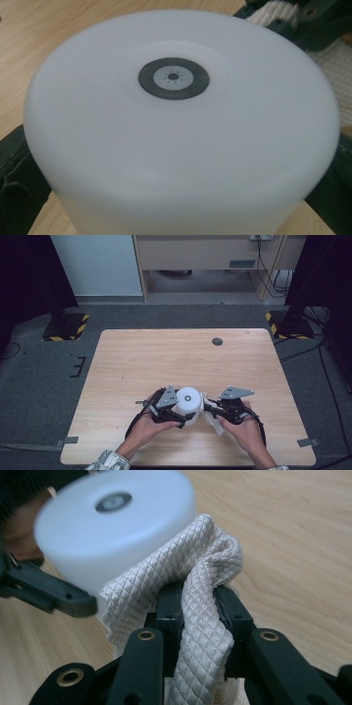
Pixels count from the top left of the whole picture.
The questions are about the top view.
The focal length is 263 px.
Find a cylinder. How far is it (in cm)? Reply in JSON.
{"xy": [181, 133], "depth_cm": 5.4}
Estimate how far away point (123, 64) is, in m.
0.07
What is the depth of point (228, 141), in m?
0.05
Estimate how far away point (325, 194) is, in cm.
7.3
